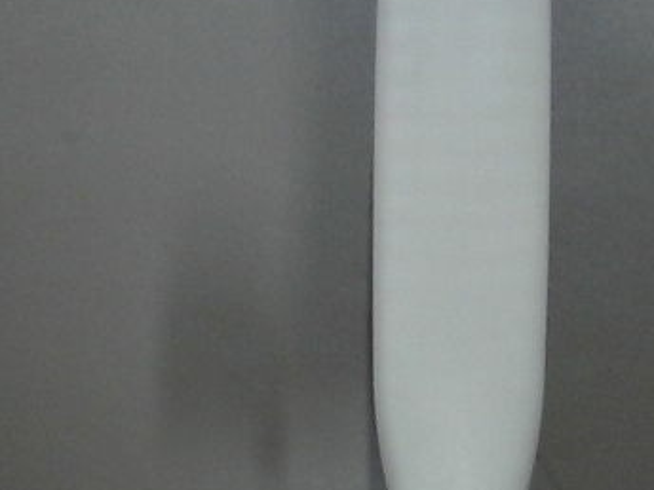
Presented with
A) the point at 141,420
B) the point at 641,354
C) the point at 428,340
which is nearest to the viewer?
the point at 428,340

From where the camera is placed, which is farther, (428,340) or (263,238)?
(263,238)

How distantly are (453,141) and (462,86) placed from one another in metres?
0.013

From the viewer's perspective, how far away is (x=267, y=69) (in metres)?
0.266

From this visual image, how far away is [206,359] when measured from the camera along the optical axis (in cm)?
26.2

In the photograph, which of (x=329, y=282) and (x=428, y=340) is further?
(x=329, y=282)

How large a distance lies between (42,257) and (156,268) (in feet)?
0.117

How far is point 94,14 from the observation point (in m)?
0.275

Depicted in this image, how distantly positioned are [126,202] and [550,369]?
0.135m

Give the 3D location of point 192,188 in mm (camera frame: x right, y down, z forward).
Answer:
(-40, -17, 266)

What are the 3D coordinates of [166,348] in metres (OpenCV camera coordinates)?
(-0.048, 0.031, 0.264)

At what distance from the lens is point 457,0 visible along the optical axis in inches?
7.95

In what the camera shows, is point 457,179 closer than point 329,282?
Yes

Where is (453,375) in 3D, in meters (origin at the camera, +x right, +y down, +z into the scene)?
(0.029, 0.029, 0.196)

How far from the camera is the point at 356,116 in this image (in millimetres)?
261

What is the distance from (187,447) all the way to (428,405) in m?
0.094

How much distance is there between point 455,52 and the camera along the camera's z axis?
201 mm

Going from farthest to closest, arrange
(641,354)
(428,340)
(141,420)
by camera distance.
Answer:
1. (141,420)
2. (641,354)
3. (428,340)

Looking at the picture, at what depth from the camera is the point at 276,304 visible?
26.0 centimetres

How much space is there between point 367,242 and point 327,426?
5.5 cm

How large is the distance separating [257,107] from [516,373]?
0.117 meters

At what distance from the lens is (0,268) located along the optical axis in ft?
0.897

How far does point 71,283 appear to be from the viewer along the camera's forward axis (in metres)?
0.270
